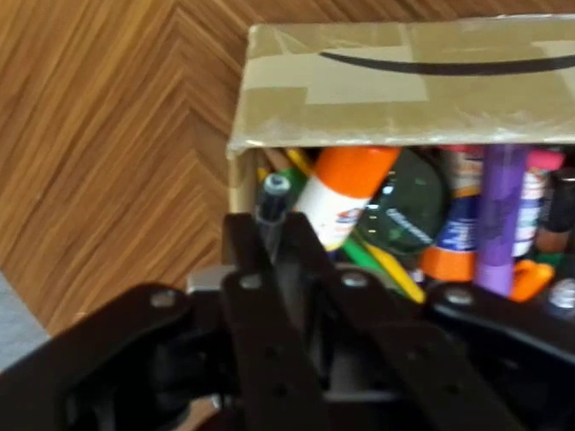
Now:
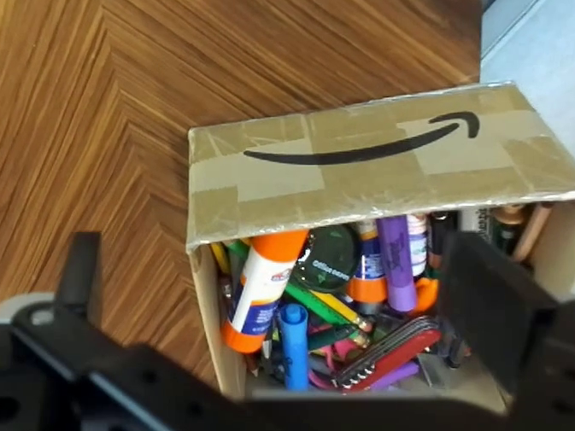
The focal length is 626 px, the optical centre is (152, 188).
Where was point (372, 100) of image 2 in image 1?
[498, 15]
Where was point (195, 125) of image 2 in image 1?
[259, 21]
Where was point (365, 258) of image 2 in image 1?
[452, 222]
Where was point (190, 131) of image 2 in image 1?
[253, 28]
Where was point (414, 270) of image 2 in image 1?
[516, 248]
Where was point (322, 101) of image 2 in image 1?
[431, 9]
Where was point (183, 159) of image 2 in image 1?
[236, 64]
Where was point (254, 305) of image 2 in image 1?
hidden
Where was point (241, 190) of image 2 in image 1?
[312, 92]
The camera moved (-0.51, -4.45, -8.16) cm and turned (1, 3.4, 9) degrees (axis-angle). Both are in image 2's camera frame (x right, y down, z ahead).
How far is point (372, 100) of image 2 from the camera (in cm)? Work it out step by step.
Match in image 1: (498, 15)
Lens distortion: small
Corrected for the turn = (498, 15) rotated by (-1, -3.4, -9) degrees = (420, -16)
Shift in y = -16 − 100 = -116 px
Pixels from centre = -16 − 188 = -204 px
Depth = (focal length × move down − pixels from centre × move ahead) / shift = (626 × (-4.45) − (-204) × (-8.16)) / (-116) = (-2785.7 − 1664.64) / (-116) = -4450.34 / (-116) = 38.4 cm
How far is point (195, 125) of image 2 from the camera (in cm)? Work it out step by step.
Match in image 1: (259, 21)
Lens distortion: small
Corrected for the turn = (259, 21) rotated by (-1, -3.4, -9) degrees = (195, 22)
Shift in y = 22 − 125 = -103 px
Pixels from centre = 22 − 188 = -166 px
Depth = (focal length × move down − pixels from centre × move ahead) / shift = (626 × (-4.45) − (-166) × (-8.16)) / (-103) = (-2785.7 − 1354.56) / (-103) = -4140.26 / (-103) = 40.2 cm
